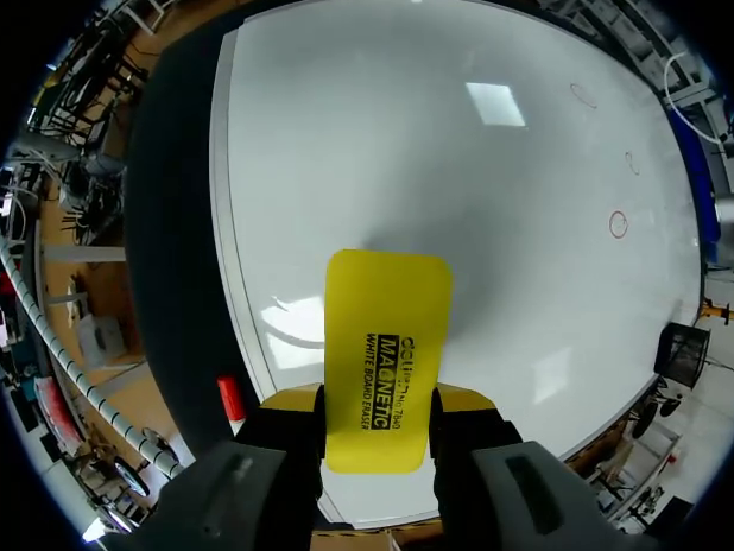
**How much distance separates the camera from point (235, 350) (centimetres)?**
16.2 cm

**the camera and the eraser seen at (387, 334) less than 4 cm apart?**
No

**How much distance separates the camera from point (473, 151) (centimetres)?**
15.2 cm

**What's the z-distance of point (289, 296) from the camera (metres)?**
0.156 m

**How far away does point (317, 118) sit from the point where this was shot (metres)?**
0.151 m

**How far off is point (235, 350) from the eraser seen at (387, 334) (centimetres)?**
13.4 cm

